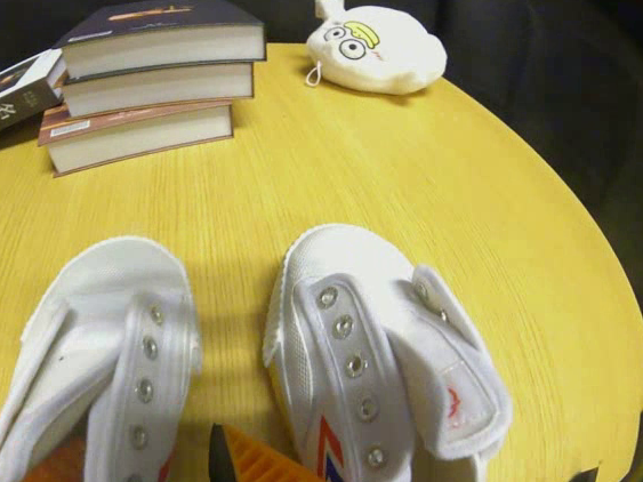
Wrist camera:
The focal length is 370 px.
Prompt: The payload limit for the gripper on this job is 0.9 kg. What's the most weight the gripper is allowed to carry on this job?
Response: The gripper may carry at most 0.9 kg.

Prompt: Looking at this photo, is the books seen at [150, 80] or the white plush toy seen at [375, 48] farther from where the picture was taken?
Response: The white plush toy is deeper.

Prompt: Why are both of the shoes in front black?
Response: They're white, not black.

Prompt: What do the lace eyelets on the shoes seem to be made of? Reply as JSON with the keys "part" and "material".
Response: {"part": "lace eyelets", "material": "metal"}

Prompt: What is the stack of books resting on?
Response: A yellow tabletop.

